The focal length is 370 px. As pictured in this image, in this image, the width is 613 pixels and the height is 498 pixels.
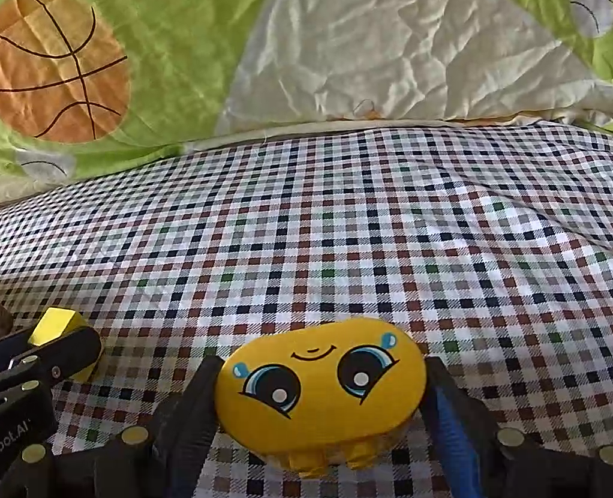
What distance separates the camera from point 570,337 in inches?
5.45

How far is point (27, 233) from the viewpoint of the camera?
0.274m

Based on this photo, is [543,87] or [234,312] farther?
[543,87]

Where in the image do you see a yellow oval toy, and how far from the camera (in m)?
(318, 390), 0.096 m

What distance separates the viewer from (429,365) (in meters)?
0.101

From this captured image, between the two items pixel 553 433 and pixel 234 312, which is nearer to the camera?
pixel 553 433

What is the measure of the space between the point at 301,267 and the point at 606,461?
0.544 feet

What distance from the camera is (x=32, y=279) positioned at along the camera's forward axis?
0.224m

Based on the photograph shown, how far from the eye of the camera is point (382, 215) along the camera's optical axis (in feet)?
0.724

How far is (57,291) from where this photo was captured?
0.210 meters

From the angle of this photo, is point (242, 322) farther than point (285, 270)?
No

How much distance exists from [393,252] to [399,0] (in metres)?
0.192

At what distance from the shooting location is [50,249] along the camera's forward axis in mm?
248

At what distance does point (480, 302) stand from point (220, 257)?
5.66 inches

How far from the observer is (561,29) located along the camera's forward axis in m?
0.225

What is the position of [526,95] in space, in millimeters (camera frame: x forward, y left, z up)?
(270, -197, 142)

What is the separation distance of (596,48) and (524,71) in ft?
0.311

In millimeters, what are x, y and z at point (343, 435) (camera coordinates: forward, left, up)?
(87, -9, -48)
